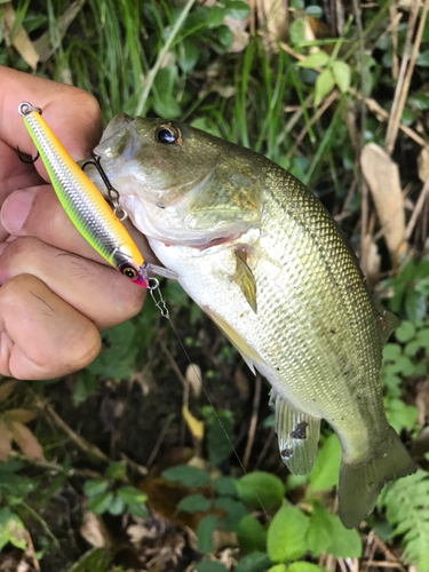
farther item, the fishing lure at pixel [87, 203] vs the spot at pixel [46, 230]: The spot at pixel [46, 230]
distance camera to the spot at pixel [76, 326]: 17.5 cm
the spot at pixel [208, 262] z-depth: 18.2 cm
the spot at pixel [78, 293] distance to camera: 17.7 cm
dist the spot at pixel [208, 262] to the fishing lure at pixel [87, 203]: 5.0 cm
